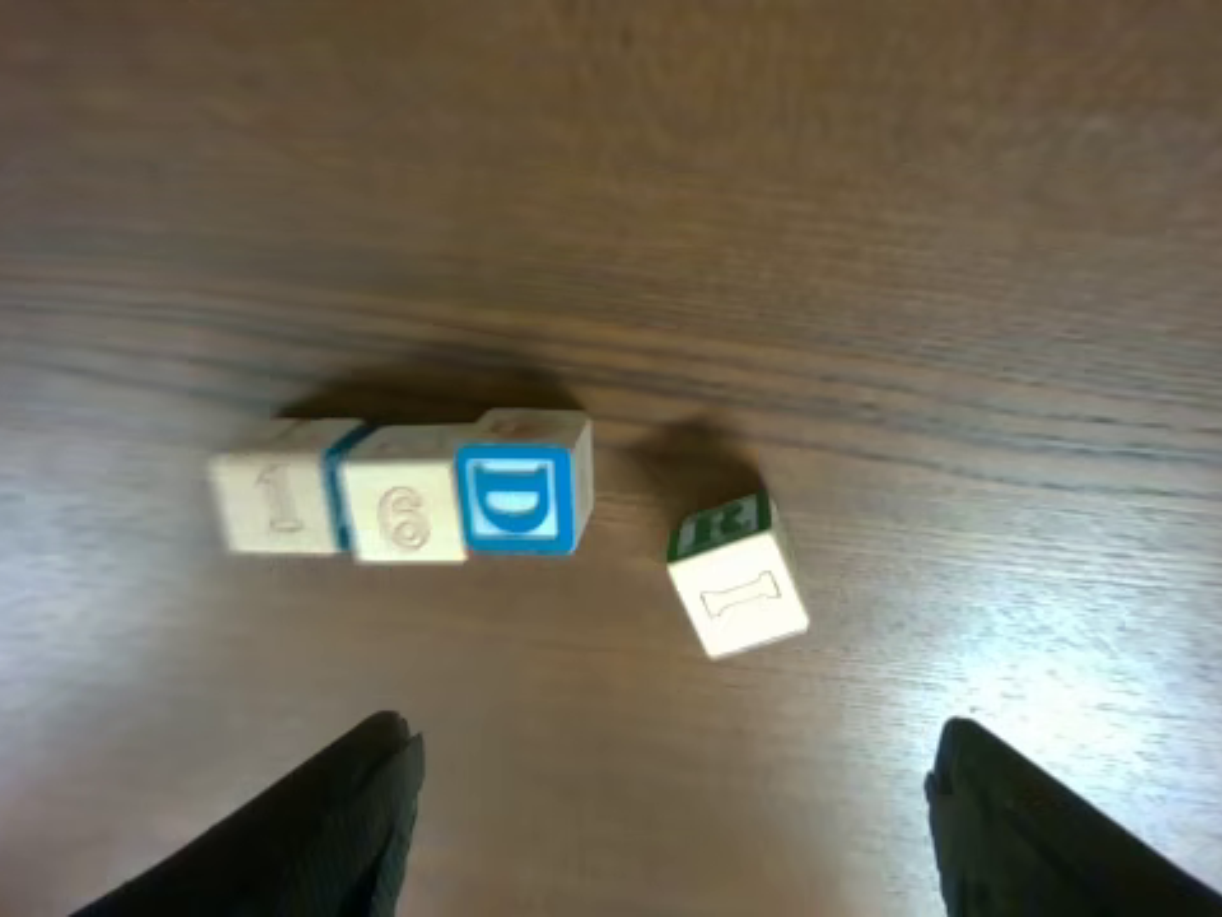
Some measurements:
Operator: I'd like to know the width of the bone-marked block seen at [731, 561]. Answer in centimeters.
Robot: 3.1 centimeters
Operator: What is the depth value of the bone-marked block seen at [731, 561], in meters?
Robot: 0.215 meters
